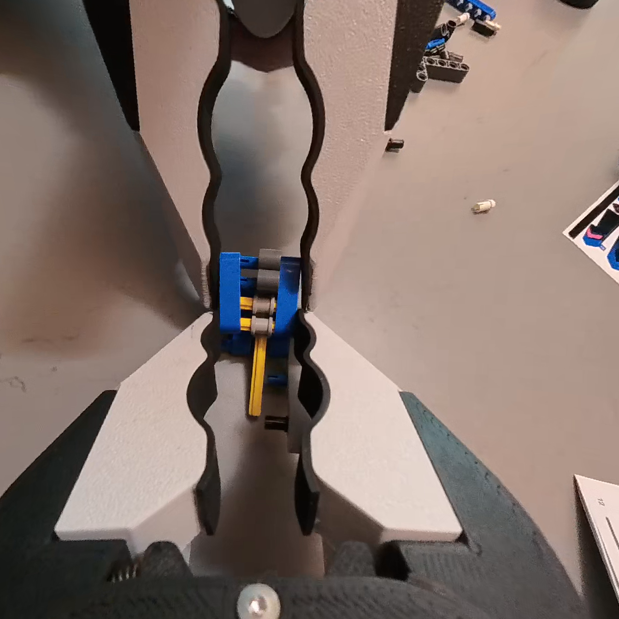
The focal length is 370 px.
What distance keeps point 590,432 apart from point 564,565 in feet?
0.203

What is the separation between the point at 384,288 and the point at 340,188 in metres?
0.078

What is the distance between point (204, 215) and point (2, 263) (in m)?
0.098

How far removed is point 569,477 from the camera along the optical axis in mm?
175

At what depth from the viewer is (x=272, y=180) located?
0.206 meters

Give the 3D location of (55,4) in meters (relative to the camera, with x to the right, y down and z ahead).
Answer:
(-0.152, -0.177, 0.220)

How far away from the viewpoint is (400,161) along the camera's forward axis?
238mm

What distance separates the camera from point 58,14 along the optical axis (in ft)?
0.714

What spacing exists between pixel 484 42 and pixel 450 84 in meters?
0.061

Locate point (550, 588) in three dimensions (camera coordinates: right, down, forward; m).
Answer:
(0.035, 0.042, 0.057)

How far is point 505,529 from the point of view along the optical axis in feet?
0.212

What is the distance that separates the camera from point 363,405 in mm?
89

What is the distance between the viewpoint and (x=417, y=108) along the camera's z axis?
263 millimetres

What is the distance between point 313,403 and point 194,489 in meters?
0.045

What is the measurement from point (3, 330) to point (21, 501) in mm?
109

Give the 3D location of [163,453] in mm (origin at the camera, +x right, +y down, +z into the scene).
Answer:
(-30, 30, 69)

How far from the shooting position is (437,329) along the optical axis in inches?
7.55

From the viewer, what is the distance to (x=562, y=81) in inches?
12.43
